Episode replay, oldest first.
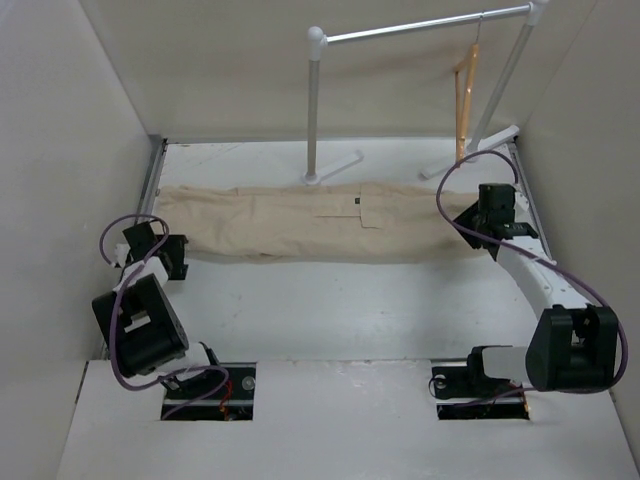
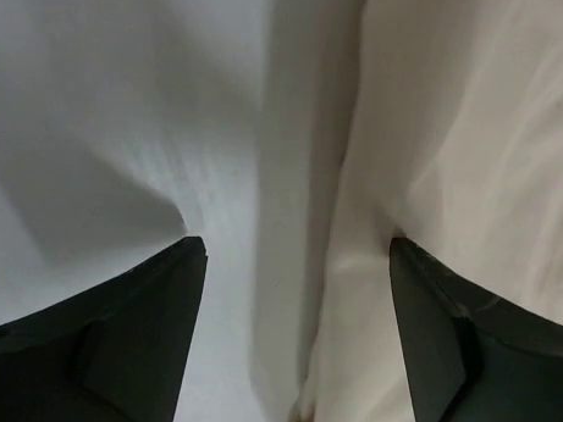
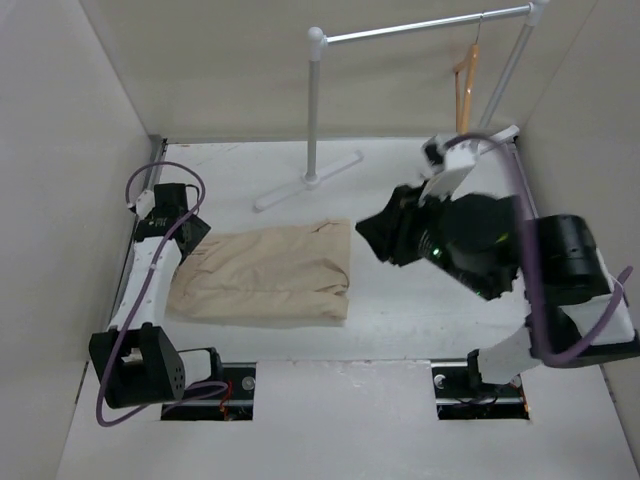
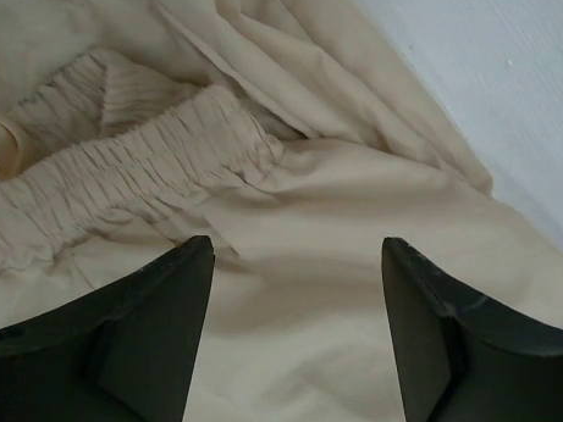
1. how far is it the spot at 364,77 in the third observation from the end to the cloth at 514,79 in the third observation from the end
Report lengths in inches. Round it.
Looks like 2 inches.
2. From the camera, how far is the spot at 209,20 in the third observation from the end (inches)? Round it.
5 inches.
